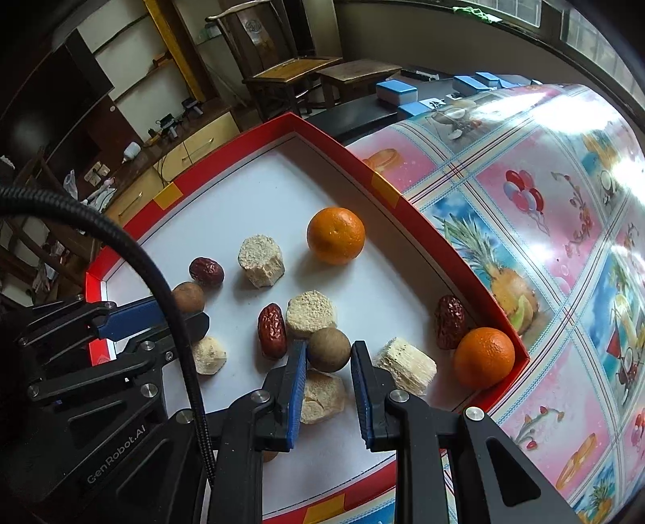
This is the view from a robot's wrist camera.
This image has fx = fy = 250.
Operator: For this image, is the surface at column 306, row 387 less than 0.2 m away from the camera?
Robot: Yep
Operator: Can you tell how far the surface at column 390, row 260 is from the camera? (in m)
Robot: 0.152
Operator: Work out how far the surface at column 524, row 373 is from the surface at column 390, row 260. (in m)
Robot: 0.121
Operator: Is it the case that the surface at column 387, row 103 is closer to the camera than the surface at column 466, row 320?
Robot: Nope
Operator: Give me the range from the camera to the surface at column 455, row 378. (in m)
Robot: 0.123
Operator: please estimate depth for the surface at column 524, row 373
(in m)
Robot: 0.117
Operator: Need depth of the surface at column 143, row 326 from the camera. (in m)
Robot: 0.119
